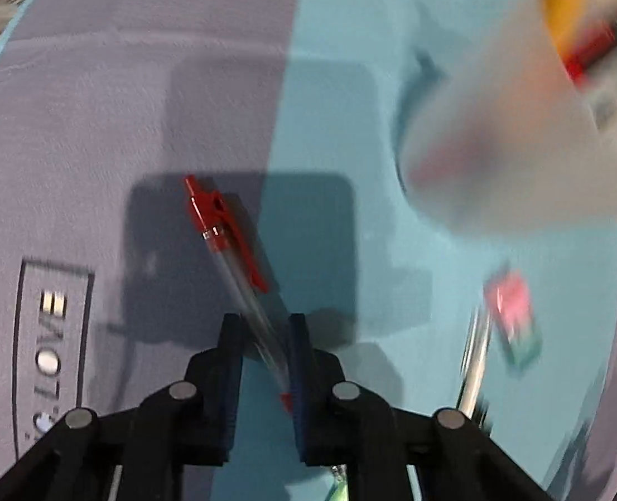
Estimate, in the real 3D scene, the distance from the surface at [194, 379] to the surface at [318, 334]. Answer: 55 millimetres
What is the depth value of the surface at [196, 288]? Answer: 121 millimetres
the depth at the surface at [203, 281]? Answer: 122 millimetres
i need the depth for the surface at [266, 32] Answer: 133 millimetres
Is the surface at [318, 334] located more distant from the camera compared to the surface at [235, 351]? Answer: yes
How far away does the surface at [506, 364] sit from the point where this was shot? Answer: 142 millimetres
